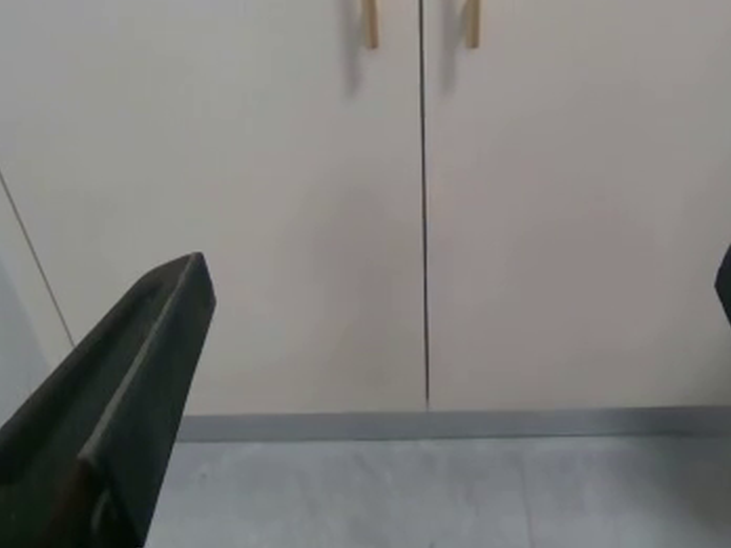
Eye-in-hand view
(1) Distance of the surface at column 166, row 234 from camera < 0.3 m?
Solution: Nope
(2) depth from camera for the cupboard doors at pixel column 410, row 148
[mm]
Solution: 639
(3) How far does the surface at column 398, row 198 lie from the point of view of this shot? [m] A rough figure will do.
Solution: 0.67
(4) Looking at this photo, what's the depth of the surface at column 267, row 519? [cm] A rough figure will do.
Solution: 90
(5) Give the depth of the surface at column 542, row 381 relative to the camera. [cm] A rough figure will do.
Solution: 82
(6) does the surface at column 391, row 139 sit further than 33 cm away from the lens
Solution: Yep
